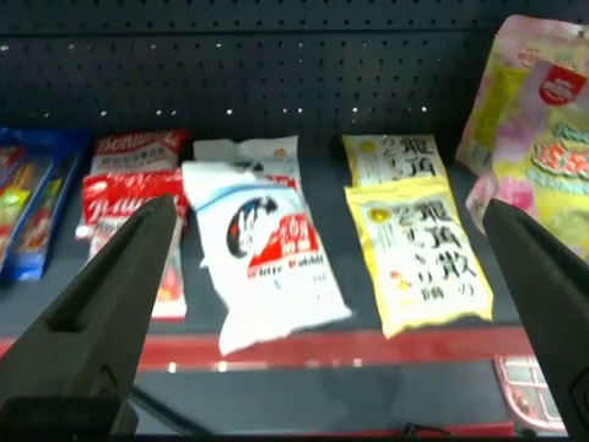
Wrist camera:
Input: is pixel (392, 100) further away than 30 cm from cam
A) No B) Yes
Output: B
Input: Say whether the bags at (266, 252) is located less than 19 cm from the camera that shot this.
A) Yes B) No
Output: B
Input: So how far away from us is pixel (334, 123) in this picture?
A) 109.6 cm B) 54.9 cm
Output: B
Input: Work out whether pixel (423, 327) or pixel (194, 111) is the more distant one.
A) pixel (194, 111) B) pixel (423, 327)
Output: A
